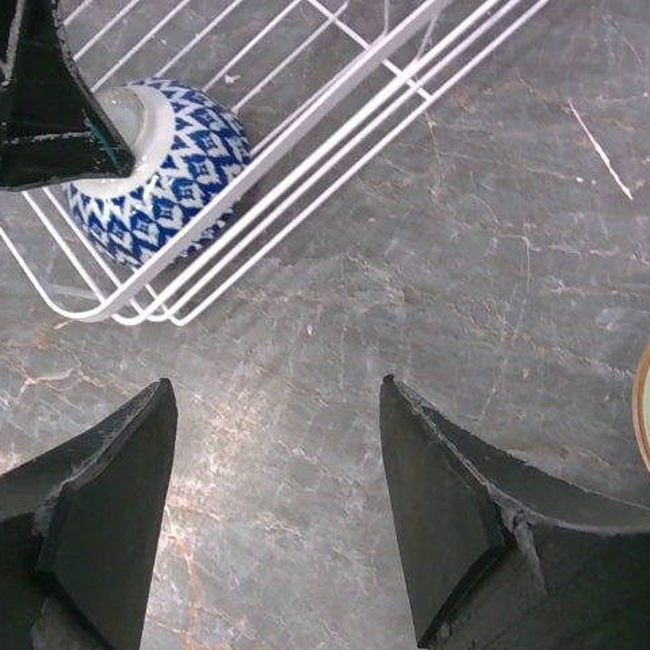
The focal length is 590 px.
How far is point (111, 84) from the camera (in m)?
0.417
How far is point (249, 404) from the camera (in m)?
0.339
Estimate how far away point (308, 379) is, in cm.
33.3
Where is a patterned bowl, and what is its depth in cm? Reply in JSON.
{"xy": [132, 210], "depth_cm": 30.7}
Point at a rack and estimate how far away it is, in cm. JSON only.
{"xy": [244, 60], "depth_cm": 39.2}
